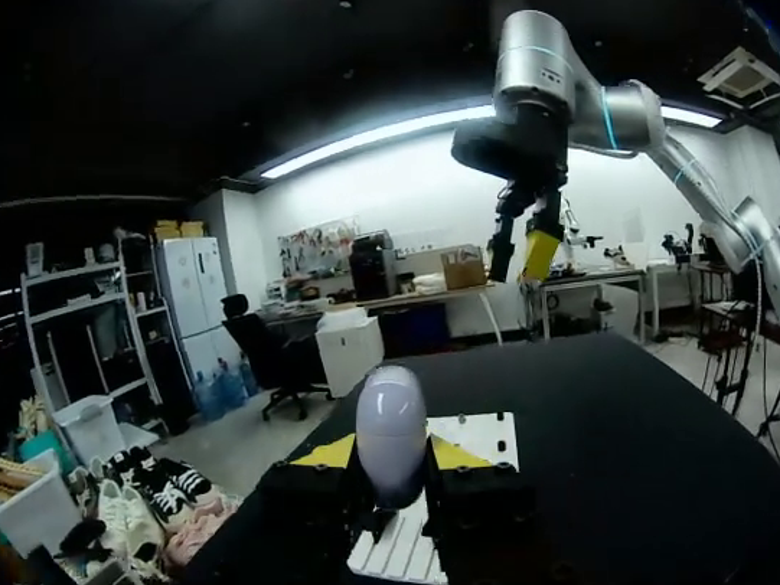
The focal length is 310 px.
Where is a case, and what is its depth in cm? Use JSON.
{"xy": [391, 424], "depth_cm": 8.6}
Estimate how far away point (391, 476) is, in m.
0.09
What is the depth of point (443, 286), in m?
2.68
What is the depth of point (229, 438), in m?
2.07
